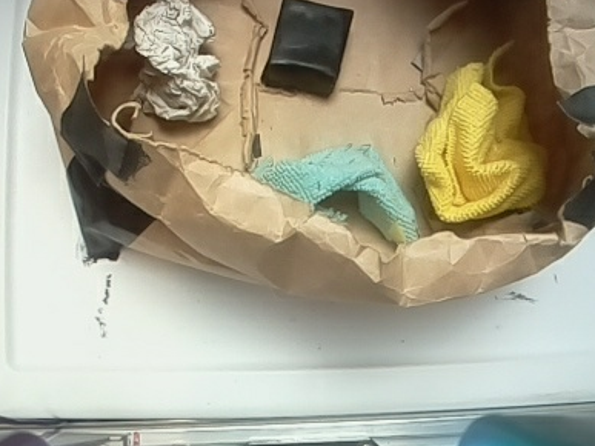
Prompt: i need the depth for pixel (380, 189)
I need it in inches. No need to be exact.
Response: 10 in

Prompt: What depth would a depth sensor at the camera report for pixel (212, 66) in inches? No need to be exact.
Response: 11 in

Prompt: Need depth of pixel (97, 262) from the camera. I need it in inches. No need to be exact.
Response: 11 in

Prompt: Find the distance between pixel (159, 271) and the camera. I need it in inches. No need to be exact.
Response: 11 in

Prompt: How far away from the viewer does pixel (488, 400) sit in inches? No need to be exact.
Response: 11 in

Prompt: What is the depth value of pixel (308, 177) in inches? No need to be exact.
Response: 10 in

